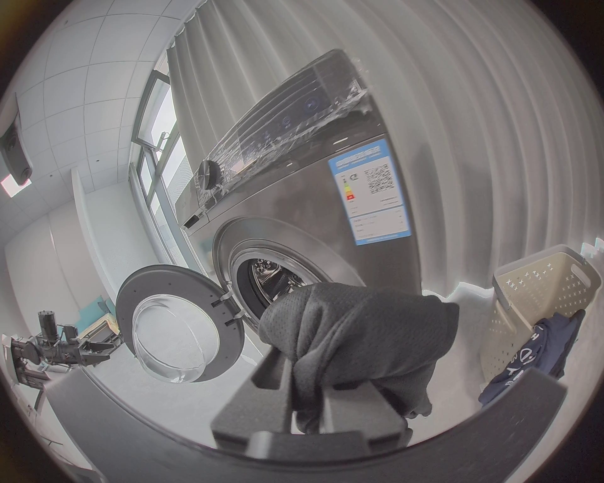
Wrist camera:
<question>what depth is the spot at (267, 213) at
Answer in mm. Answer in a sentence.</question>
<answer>The spot at (267, 213) appears at a camera distance of 256 millimetres.</answer>
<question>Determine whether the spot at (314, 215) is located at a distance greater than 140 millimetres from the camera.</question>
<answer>Yes.</answer>
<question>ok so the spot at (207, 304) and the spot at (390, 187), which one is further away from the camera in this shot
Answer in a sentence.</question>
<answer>When the spot at (207, 304) and the spot at (390, 187) are compared by camera distance, the farther is the spot at (207, 304).</answer>
